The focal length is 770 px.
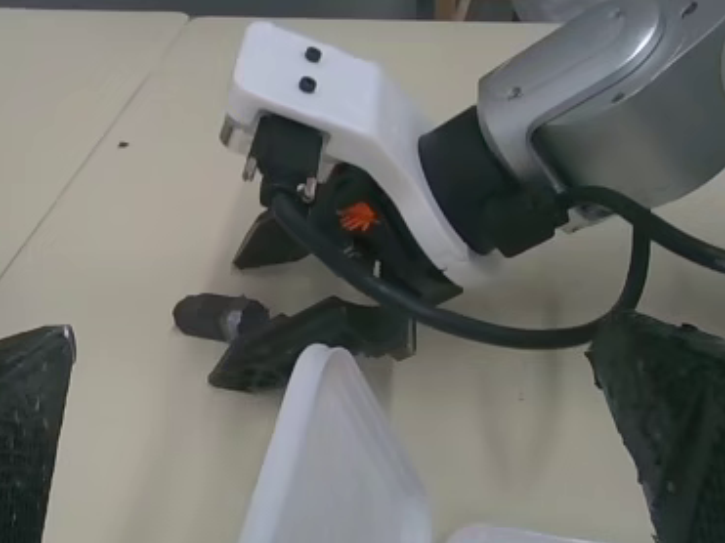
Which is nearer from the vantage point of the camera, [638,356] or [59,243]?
[638,356]

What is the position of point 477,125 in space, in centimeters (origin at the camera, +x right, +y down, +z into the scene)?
(3.6, -4.6, 25.2)

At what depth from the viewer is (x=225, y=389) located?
1.019 feet

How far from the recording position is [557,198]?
9.81 inches

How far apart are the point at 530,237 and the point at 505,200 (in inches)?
0.61

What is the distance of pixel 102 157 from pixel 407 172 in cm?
26.8

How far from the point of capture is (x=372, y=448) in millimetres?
222

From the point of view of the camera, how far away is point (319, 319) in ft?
0.946

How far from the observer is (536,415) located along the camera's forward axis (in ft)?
0.983

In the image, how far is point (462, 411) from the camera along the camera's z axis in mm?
301

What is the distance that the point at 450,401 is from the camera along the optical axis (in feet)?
0.998

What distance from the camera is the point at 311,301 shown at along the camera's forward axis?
34.8 centimetres

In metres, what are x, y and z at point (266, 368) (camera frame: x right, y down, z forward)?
(-0.037, 0.037, 0.298)

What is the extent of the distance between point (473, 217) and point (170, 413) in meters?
0.141

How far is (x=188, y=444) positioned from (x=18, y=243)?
16.9 cm

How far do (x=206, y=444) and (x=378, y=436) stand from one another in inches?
3.67

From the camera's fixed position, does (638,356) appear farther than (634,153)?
No

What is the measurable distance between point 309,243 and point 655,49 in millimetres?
110

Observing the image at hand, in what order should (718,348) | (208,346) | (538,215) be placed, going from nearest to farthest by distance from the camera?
(718,348) < (538,215) < (208,346)

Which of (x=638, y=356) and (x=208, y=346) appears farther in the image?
(x=208, y=346)

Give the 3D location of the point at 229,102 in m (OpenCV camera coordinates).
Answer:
(-0.039, -0.050, 0.228)

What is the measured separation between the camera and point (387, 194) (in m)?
0.249

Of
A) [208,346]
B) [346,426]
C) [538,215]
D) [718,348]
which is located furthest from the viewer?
[208,346]
